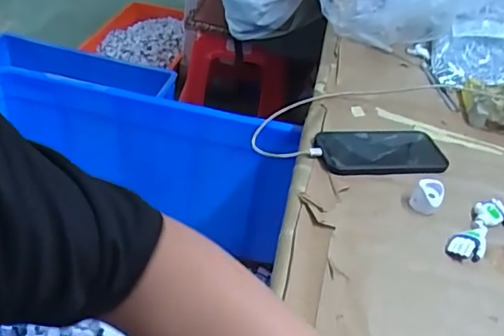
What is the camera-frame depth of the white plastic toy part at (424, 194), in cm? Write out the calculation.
Edges: (436, 179), (419, 213)
Real size across the line of sight ≈ 4.4 cm
Size in the image = √((436 − 419)² + (213 − 179)²) = 38 px
Focal length ≈ 490 px
Depth = focal length × real size / size in the image = 490 × 4.4 / 38 = 56.7 cm
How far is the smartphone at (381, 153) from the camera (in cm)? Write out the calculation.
Edges: (320, 159), (444, 155)
Real size across the line of sight ≈ 16.1 cm
Size in the image = √((444 − 320)² + (159 − 155)²) = 124 px
Depth = focal length × real size / size in the image = 490 × 16.1 / 124 = 63.6 cm
